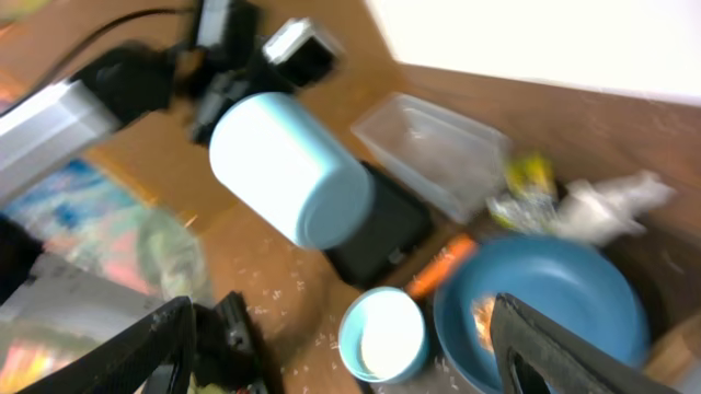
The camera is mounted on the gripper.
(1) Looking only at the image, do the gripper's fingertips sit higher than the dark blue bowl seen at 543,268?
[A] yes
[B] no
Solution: B
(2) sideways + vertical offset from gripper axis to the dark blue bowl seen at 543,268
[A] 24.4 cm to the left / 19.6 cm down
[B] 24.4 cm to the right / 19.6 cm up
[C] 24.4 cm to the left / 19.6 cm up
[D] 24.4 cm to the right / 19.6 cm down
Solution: D
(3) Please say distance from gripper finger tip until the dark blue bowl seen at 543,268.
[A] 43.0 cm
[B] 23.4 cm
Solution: A
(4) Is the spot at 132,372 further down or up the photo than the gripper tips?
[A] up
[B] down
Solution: B
